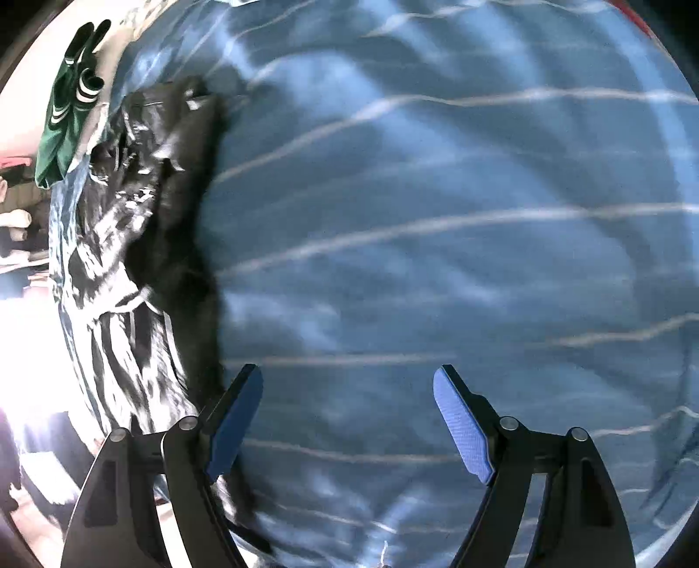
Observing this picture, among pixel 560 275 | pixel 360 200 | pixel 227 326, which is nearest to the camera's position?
pixel 560 275

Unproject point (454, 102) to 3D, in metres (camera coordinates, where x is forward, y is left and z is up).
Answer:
(0.107, -0.056, 0.104)

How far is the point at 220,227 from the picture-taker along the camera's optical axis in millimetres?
177

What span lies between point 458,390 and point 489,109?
137 millimetres

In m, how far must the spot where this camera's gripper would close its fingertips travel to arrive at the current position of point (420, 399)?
0.042

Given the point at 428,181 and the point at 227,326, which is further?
the point at 227,326

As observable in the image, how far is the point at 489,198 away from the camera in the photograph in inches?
4.36

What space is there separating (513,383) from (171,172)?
0.888ft

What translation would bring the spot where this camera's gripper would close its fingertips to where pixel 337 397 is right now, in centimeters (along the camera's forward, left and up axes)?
(2.6, 0.7, -2.2)

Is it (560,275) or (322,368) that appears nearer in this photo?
(560,275)

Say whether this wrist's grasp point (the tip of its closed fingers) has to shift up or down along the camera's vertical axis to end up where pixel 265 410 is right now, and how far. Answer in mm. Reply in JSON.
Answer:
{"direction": "down", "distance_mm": 44}

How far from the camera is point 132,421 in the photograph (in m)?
0.236

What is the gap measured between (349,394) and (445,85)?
0.608 ft

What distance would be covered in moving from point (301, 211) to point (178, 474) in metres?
0.141

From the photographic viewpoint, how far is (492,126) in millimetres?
103

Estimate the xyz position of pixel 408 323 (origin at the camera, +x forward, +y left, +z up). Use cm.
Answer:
(13.5, -3.1, -1.2)

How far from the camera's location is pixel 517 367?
0.369 ft

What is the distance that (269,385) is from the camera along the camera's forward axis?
17.5 cm

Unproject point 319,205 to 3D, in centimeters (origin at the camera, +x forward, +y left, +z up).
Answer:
(14.5, 1.6, 5.3)

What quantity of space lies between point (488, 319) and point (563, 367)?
0.169 feet

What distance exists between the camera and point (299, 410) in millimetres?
168

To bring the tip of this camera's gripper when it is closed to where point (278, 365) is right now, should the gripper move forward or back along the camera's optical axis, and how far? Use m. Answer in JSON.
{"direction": "forward", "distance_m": 0.041}

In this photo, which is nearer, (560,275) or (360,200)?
(560,275)

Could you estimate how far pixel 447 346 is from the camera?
127 millimetres

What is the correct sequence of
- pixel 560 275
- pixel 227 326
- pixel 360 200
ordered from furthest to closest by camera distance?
pixel 227 326, pixel 360 200, pixel 560 275

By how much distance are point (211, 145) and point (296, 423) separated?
0.222m

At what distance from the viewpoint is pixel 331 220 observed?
14.4 cm
